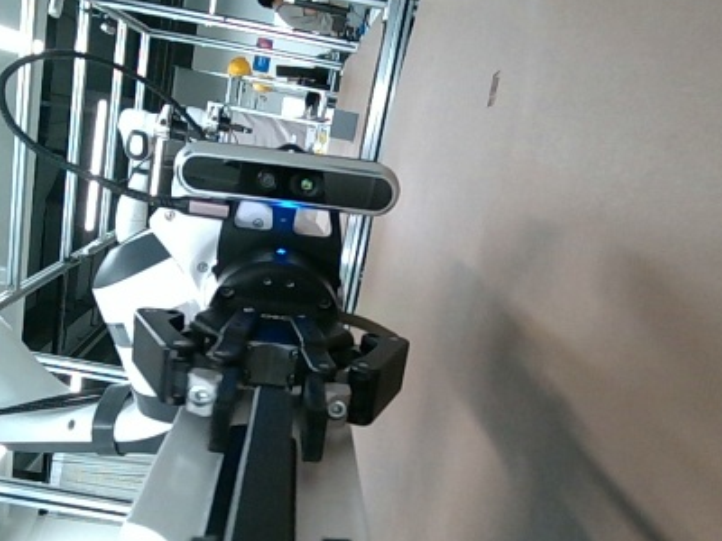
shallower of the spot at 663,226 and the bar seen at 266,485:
bar seen at 266,485
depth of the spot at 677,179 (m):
0.305
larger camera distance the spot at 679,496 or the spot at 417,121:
spot at 417,121
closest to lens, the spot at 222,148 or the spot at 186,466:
spot at 186,466
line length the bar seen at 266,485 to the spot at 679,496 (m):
0.163
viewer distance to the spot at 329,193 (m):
0.342
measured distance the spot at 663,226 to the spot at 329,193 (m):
0.150
